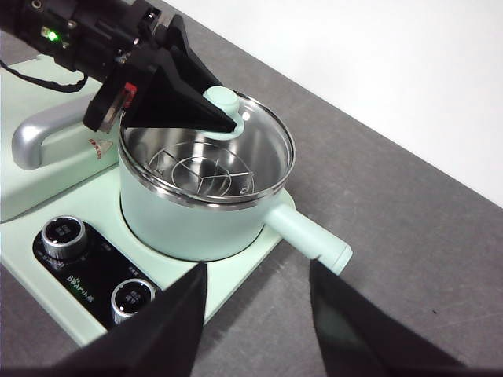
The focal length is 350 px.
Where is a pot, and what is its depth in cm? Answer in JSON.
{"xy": [212, 208], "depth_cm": 27.4}
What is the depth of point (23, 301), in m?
0.325
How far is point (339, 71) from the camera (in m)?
0.658
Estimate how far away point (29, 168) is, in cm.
31.1
